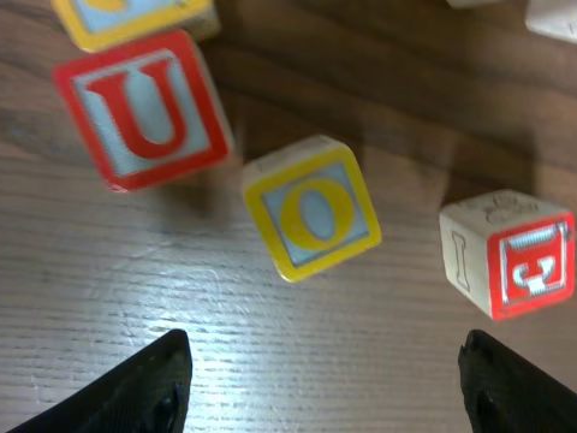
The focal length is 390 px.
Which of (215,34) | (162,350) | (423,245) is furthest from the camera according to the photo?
(423,245)

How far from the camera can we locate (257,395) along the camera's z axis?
0.149 m

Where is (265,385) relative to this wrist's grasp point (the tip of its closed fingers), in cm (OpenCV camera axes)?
(-1.6, 3.0, 5.3)

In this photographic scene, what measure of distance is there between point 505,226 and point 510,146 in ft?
0.133

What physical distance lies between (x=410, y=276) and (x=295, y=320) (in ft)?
0.150

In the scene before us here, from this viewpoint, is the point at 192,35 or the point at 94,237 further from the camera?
the point at 94,237

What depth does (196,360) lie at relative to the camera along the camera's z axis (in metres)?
0.142

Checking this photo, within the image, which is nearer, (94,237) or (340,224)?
(340,224)

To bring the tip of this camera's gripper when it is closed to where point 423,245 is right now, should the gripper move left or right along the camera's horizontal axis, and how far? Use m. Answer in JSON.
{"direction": "right", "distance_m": 0.042}

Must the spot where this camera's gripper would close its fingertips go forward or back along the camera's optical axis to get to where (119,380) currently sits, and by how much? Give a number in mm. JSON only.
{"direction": "back", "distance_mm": 24}

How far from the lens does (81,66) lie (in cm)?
8.6

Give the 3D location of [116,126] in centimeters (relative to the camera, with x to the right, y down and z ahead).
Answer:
(-3.8, -2.0, 9.0)

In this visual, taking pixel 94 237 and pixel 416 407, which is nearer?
pixel 94 237

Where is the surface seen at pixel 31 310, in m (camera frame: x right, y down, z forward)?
(-0.081, 0.030, 0.131)

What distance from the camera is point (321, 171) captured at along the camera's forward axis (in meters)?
0.098

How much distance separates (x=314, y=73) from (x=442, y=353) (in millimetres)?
118

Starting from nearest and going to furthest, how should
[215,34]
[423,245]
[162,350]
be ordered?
1. [162,350]
2. [215,34]
3. [423,245]

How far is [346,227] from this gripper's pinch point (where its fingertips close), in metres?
0.033

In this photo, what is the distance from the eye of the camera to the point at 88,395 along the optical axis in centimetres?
6.6

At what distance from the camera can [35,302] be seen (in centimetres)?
13.0

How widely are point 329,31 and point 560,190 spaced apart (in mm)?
105

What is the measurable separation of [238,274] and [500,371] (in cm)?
8.6

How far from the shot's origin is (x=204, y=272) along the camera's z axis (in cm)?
13.4

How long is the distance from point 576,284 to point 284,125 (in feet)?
0.452

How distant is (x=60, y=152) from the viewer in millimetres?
119

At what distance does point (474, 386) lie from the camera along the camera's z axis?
85 mm

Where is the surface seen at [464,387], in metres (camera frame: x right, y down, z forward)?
(0.043, 0.042, 0.092)
